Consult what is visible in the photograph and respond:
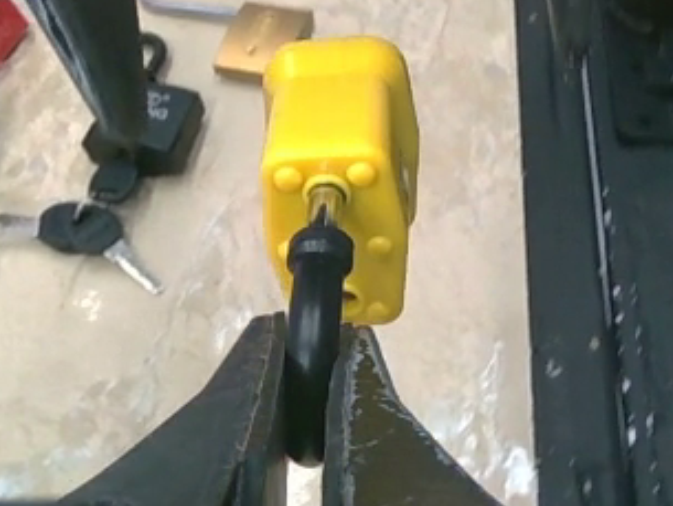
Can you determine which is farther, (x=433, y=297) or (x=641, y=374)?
(x=433, y=297)

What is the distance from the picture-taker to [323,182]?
14.6cm

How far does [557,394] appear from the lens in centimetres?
39.5

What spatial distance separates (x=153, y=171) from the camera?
477mm

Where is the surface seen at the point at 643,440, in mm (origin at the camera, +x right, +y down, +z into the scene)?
(134, 82, 377)

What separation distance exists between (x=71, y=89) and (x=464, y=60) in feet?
0.786

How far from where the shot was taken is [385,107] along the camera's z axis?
0.154 meters

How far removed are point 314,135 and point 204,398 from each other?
2.19 inches

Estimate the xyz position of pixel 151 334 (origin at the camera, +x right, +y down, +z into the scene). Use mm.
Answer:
(-92, 40, 432)

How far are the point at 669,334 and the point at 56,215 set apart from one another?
0.316 m

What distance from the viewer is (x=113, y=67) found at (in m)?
0.171

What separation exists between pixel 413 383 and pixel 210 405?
307mm

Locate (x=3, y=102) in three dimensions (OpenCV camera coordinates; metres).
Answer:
(-0.204, -0.092, 0.526)

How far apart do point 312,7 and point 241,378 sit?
45.8 centimetres

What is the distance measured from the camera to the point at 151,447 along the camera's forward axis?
0.094 metres

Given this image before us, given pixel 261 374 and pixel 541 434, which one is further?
pixel 541 434

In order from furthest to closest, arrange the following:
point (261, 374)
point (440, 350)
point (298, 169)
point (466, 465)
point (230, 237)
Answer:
point (230, 237) > point (440, 350) > point (466, 465) > point (298, 169) > point (261, 374)

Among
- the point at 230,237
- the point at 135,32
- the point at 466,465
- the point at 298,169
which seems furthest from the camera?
the point at 230,237

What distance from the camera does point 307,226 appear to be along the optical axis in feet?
0.463

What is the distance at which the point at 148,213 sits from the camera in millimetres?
471

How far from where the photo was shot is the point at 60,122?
20.16 inches

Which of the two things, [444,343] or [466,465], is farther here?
[444,343]

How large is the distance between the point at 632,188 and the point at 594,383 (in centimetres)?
10.9
